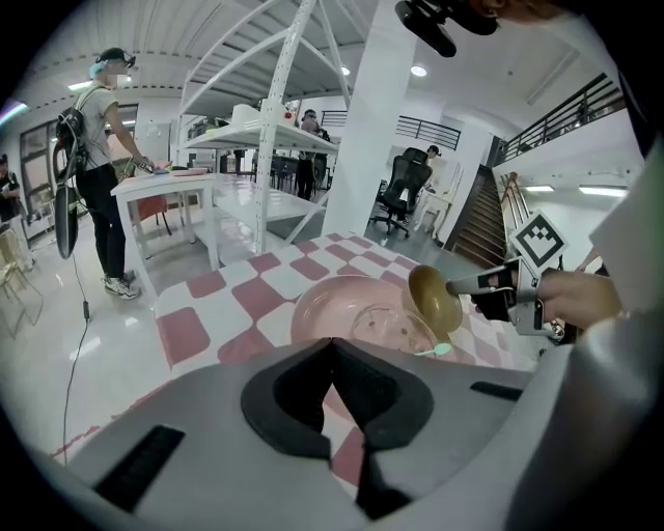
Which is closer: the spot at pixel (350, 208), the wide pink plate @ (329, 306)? wide pink plate @ (329, 306)
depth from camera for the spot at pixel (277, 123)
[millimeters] 451
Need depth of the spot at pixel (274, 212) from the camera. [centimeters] 78.9
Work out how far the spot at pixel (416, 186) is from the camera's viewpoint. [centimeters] 170.3
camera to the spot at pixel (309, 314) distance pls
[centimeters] 22.1
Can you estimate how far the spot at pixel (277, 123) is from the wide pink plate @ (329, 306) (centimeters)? 65.3
